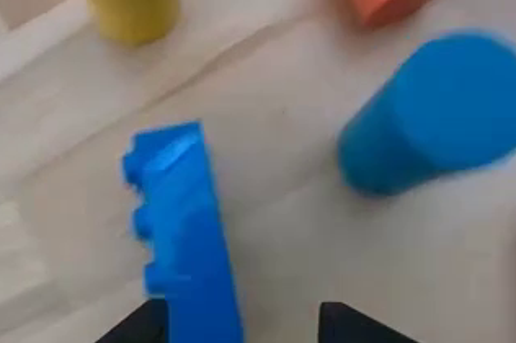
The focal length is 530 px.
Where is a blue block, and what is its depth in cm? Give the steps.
Location: (175, 219)
Edges: (154, 252), (224, 239)
Apparent size = sqrt((224 - 154)^2 + (252 - 239)^2) = 71 px
Physical size: about 1.9 cm
Distance from the camera = focal length * physical size / apparent size = 530 * 1.9 / 71 = 14.2 cm
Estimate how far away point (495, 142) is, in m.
0.108
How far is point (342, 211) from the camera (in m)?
0.171
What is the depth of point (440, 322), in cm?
16.8
